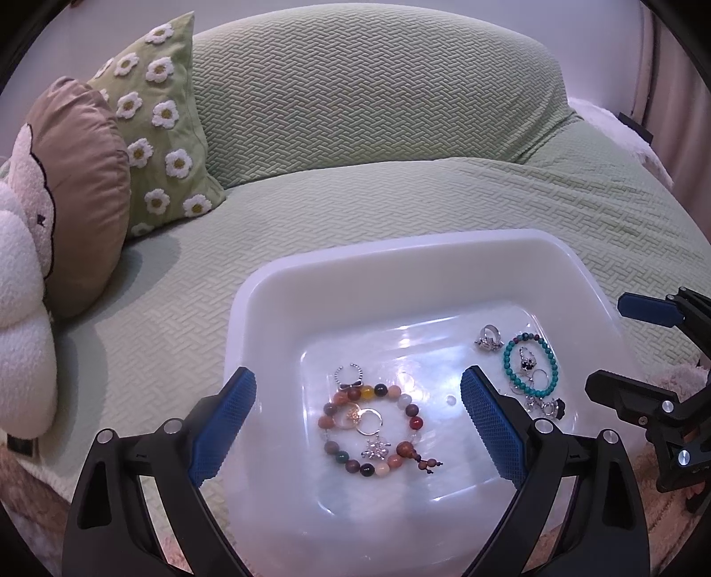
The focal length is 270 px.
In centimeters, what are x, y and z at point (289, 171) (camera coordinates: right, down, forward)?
(-11.2, -22.4, 44.1)

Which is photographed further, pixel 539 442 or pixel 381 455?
pixel 381 455

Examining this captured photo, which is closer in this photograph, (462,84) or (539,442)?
(539,442)

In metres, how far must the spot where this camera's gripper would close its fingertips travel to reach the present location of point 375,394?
0.077

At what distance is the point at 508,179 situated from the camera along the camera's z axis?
1.277 ft

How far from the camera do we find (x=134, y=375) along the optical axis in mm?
203

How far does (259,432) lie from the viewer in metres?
0.137

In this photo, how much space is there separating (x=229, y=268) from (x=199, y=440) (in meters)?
0.254

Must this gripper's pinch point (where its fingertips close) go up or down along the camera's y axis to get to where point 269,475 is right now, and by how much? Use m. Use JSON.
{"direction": "down", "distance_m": 0.063}

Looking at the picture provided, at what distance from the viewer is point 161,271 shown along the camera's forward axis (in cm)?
29.6

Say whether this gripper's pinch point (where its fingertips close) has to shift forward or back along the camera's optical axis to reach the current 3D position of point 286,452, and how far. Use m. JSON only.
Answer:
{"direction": "forward", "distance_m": 0.024}

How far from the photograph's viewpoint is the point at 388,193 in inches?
14.52

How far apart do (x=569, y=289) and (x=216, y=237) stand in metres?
0.405

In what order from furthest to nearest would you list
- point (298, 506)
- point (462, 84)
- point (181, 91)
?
1. point (462, 84)
2. point (181, 91)
3. point (298, 506)

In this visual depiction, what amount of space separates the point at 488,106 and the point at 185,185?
0.557 m

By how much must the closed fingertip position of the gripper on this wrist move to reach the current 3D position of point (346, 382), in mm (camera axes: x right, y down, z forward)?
(-5, 29, 75)

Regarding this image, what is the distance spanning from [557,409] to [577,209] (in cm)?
33.5

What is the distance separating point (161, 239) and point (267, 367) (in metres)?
0.322

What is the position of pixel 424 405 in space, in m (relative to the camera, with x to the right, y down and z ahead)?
(0.053, 0.079, 0.190)

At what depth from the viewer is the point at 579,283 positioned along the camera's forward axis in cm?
17.4

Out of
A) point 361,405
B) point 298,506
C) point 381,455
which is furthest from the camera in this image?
point 361,405

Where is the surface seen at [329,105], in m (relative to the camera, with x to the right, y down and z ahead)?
(-0.039, -0.325, 0.381)

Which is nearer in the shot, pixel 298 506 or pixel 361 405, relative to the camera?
pixel 298 506

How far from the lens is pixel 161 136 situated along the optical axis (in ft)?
0.901

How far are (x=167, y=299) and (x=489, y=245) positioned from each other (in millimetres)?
333

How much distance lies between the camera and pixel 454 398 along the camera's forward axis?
0.629 ft

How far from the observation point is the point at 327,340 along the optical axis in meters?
0.227
